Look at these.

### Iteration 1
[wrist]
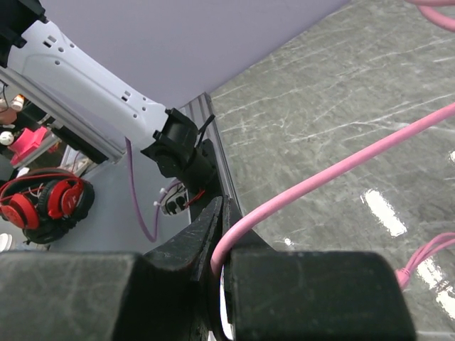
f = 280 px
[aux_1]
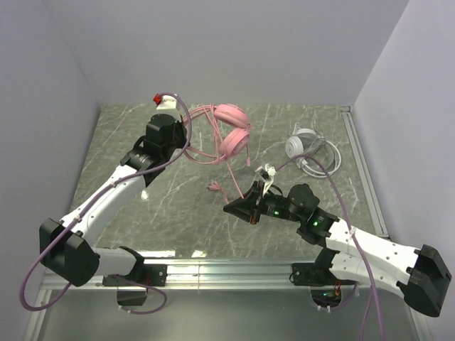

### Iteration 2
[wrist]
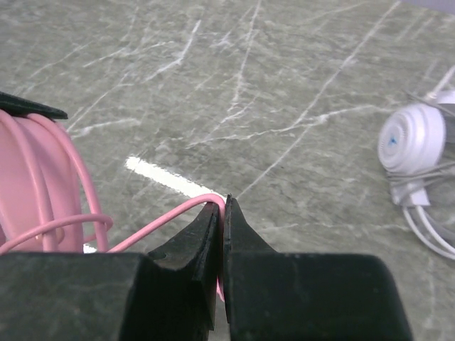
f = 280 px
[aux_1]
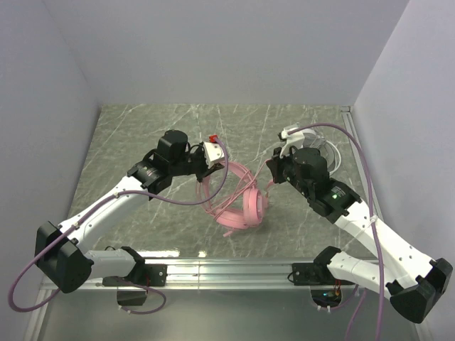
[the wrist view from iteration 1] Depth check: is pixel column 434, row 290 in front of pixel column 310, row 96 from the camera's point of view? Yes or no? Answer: Yes
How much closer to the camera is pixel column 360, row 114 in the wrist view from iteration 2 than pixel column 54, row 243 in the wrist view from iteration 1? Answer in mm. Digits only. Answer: 264
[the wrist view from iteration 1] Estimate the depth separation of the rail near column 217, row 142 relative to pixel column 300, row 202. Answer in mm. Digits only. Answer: 186
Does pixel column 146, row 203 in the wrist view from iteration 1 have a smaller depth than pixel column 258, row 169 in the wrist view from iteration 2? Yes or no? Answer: No
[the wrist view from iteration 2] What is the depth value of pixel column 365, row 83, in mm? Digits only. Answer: 445
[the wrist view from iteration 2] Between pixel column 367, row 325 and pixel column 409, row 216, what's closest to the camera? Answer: pixel column 367, row 325
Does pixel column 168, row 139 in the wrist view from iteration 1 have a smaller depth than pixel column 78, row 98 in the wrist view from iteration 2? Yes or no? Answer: Yes
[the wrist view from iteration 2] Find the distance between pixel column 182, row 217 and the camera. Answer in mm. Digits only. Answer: 404
